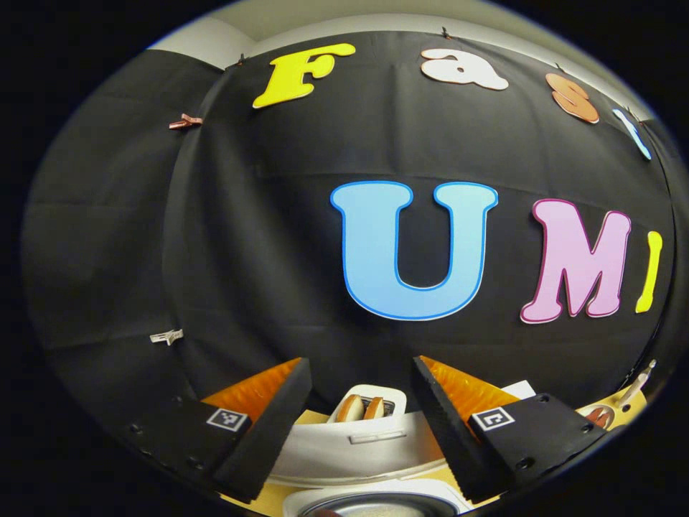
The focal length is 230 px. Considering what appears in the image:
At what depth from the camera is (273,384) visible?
10.9 cm

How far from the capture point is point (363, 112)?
41.8 centimetres

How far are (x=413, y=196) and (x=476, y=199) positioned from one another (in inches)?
4.86

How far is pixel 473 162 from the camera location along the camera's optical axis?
366 millimetres

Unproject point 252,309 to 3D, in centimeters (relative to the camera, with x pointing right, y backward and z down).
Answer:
(-22.3, -51.0, 13.7)

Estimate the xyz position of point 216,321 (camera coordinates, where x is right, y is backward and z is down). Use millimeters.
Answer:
(-355, -540, 193)

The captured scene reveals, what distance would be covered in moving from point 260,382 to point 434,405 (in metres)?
0.098

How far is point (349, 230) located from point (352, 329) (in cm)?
23.4

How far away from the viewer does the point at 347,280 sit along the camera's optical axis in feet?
1.478

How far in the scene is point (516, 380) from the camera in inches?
14.20

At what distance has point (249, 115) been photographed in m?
0.488

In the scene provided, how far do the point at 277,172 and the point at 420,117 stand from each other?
346 mm

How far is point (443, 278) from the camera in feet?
1.320

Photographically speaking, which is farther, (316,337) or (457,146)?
(316,337)

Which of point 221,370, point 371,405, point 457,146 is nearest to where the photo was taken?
point 371,405

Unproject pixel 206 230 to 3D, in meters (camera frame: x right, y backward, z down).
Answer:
(-0.369, -0.530, -0.085)

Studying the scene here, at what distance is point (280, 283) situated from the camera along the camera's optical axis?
490 millimetres

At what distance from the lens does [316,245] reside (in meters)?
0.467

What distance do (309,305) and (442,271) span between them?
0.285 metres

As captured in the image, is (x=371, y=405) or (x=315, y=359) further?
(x=315, y=359)

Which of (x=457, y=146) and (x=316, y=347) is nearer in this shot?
(x=457, y=146)

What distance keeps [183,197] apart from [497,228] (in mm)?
797

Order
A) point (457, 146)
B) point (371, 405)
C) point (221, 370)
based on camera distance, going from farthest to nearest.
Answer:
point (221, 370)
point (457, 146)
point (371, 405)
